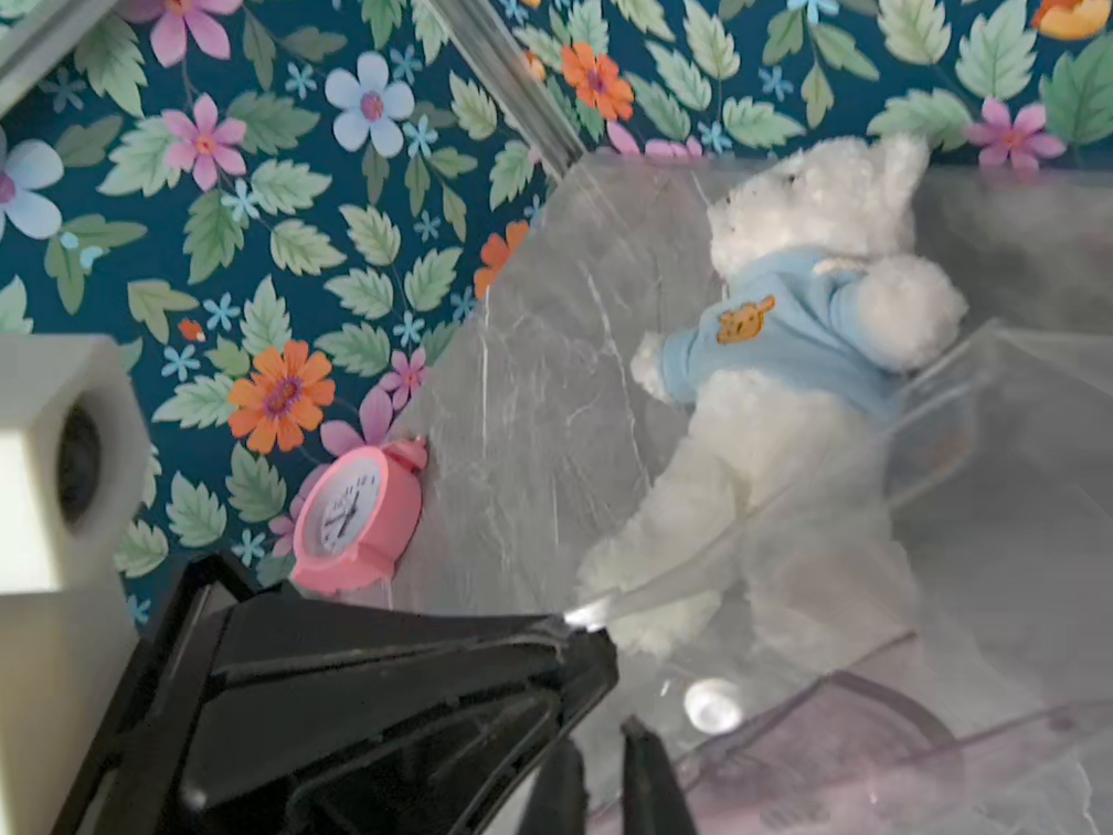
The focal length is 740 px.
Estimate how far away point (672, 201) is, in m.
0.679
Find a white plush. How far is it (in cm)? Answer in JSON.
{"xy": [772, 440], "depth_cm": 37.4}
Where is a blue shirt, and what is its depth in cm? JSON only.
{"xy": [786, 329], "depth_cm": 39.2}
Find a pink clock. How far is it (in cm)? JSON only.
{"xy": [360, 514], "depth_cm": 60.4}
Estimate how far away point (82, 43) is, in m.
0.566
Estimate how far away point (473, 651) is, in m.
0.156
